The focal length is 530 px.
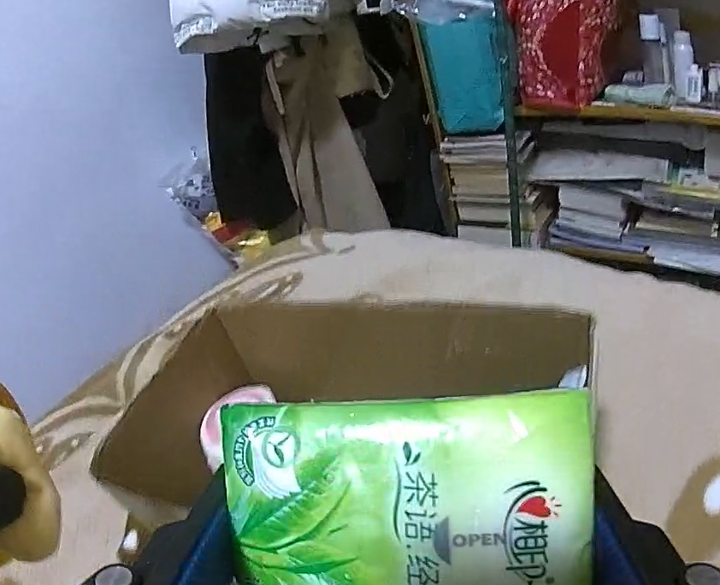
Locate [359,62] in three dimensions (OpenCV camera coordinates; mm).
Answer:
(-10, -533, 1147)

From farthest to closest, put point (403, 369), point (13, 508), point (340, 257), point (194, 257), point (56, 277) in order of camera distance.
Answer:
point (194, 257)
point (56, 277)
point (340, 257)
point (403, 369)
point (13, 508)

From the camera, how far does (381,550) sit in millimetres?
87

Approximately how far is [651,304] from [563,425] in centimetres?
38.5

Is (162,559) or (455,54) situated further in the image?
(455,54)

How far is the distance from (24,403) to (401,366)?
120.0 cm

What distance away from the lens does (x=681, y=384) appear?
0.320 meters

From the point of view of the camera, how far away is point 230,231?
1290 millimetres

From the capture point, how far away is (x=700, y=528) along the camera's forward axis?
22.7cm

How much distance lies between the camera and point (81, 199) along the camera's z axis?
3.742 ft

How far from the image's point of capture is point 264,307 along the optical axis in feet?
1.071

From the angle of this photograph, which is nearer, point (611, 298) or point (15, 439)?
point (15, 439)

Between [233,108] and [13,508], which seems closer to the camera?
[13,508]

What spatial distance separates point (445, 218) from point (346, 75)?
42.0 cm

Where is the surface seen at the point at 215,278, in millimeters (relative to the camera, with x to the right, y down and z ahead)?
(-409, -44, 1462)

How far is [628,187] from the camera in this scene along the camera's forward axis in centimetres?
97.7

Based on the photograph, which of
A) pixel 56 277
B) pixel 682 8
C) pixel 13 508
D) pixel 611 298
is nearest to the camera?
pixel 13 508

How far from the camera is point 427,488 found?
8.8 cm

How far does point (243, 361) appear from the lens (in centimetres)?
36.8

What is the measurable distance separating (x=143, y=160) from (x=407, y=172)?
66.5 centimetres

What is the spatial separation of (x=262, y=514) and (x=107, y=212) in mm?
1279

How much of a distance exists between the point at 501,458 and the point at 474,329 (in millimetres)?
192

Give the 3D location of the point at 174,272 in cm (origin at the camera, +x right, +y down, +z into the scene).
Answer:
(-50.1, -5.9, 136.2)
